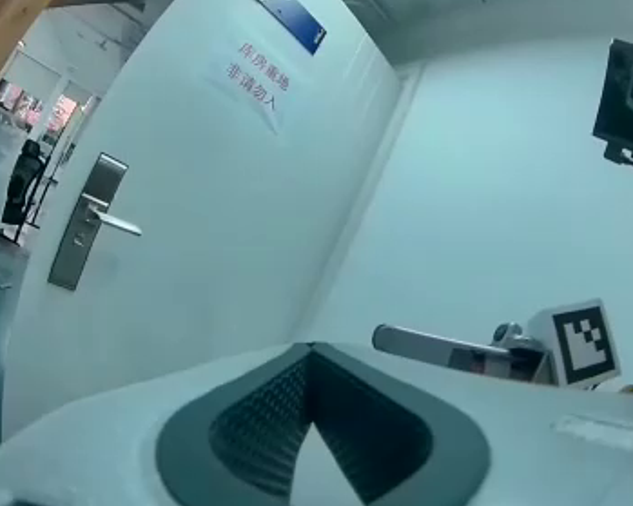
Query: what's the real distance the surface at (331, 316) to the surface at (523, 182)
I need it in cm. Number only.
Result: 77.6
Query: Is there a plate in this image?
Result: yes
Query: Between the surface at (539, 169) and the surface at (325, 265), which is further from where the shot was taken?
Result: surface at (325, 265)
